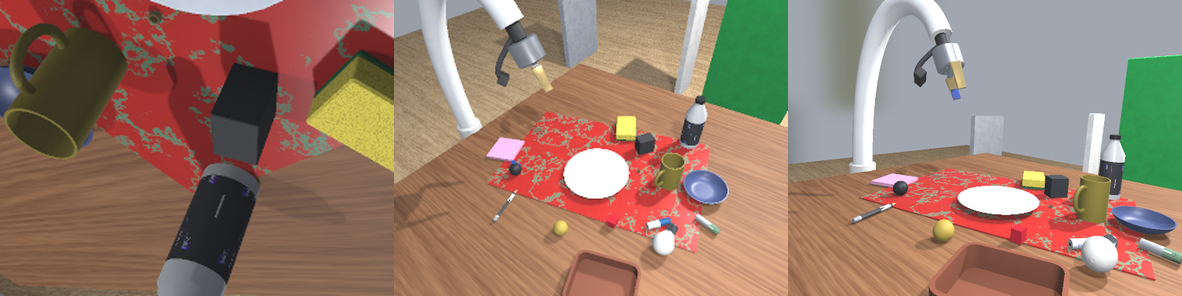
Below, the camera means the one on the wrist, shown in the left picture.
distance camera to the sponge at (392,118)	16in.
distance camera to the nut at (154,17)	18in.
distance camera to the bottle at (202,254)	22in.
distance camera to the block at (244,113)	17in.
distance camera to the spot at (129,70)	21in.
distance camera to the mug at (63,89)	19in.
